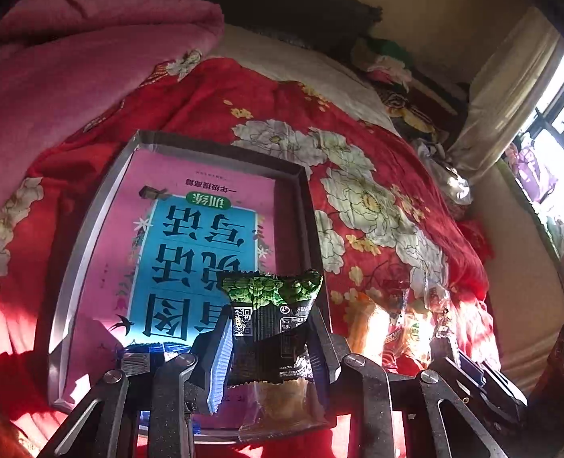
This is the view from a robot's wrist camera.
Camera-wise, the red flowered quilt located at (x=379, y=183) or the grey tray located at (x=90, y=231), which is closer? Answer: the grey tray
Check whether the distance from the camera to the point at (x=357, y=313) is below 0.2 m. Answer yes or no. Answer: no
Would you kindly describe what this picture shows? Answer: A black gripper holds a dark green packet above a tray containing a pink and blue book, on a red floral bed cover with other packaged items nearby.
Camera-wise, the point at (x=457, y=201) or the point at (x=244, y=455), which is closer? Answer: the point at (x=244, y=455)
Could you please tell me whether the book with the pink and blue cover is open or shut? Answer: The book is shut.
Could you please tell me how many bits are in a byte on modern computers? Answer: Eight bits
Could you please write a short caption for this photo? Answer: A gripper at work over a sunlit bed.
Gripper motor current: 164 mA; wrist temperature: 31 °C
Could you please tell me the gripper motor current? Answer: The gripper motor current is 164 mA.
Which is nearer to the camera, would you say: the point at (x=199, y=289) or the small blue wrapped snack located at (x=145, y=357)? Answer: the small blue wrapped snack located at (x=145, y=357)
